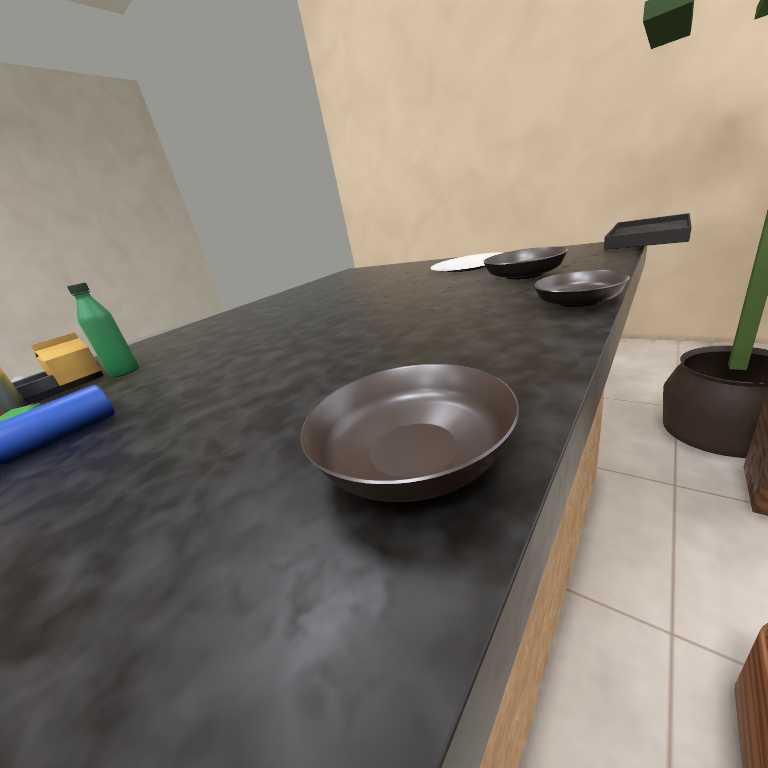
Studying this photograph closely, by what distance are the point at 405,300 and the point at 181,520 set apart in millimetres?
731

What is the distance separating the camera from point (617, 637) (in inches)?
36.55

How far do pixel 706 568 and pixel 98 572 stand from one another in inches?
57.62

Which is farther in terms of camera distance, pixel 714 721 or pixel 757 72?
pixel 757 72

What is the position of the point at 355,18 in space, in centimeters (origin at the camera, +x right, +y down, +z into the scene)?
(-21.2, -271.3, 259.6)

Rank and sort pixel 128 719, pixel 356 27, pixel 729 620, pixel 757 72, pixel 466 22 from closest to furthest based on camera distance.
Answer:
pixel 128 719 < pixel 729 620 < pixel 757 72 < pixel 466 22 < pixel 356 27

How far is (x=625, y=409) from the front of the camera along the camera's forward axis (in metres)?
1.79

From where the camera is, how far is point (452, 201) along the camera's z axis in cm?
278.5

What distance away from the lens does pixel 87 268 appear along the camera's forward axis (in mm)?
5479

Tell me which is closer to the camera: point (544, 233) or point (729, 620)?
point (729, 620)

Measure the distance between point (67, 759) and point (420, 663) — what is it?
0.18m

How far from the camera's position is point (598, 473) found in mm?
1443

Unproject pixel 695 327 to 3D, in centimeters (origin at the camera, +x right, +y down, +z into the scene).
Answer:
(201.1, -36.5, 225.8)

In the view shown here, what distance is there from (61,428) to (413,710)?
59.8cm

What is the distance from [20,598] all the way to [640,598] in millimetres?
1328

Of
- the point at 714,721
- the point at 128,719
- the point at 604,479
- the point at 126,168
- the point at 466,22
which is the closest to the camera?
the point at 128,719

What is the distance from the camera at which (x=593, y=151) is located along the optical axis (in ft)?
7.09

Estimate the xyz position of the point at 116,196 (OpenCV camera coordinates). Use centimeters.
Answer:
(-432.5, -303.2, 565.7)

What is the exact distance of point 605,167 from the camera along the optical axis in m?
2.16

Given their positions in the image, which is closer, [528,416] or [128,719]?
[128,719]

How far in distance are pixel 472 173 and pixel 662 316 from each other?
1.66m

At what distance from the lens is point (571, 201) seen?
233.8cm

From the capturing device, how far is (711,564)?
3.434 feet
